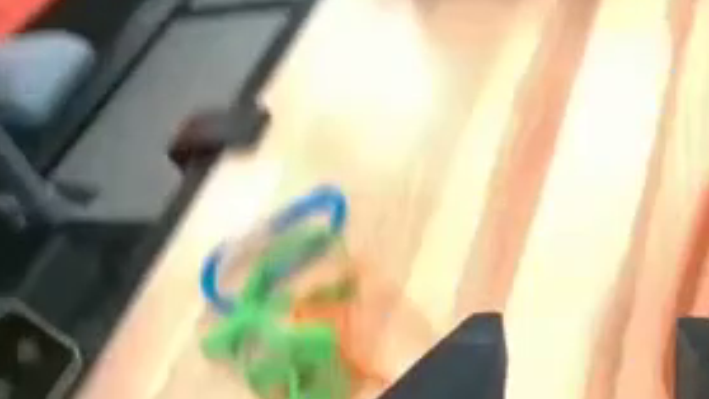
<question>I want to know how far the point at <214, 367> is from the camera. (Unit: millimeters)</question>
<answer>345 millimeters</answer>
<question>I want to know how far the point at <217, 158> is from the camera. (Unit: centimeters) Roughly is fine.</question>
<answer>44 centimeters</answer>
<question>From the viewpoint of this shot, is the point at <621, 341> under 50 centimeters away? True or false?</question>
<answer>True</answer>
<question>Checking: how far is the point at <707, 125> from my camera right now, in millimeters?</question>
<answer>307 millimeters</answer>
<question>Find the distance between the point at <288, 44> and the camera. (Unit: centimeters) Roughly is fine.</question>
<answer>49 centimeters</answer>
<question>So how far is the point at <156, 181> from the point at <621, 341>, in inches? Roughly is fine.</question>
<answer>70 inches</answer>
